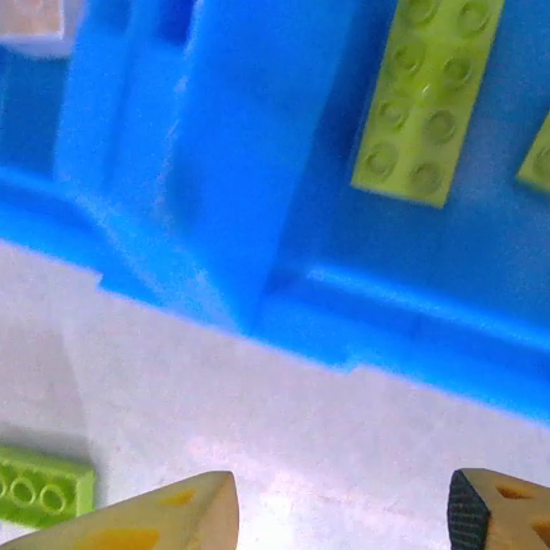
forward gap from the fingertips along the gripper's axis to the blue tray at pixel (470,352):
6.0 centimetres
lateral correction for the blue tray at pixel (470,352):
Right 3.8 centimetres
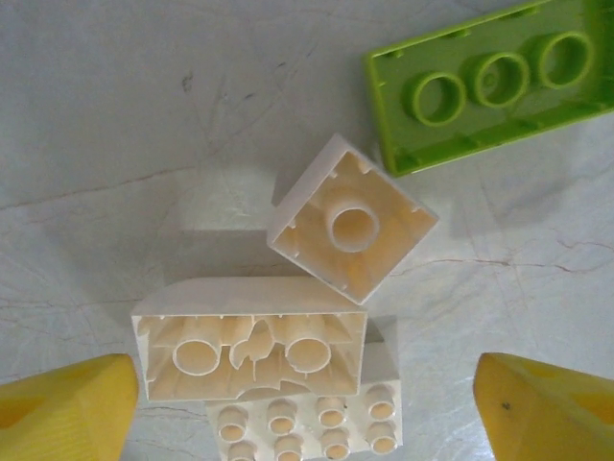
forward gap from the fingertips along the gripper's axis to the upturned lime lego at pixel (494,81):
3.6 centimetres
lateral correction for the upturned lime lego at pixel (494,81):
Right 4.9 centimetres
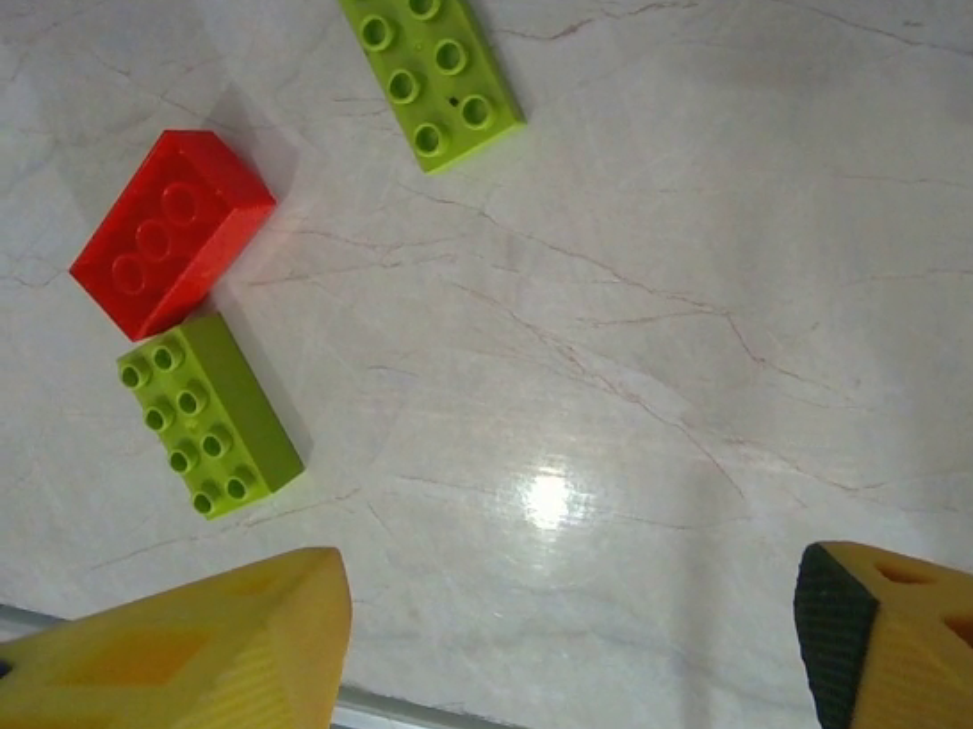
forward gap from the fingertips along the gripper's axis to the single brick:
13.7 centimetres
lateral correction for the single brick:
Left 3.9 centimetres
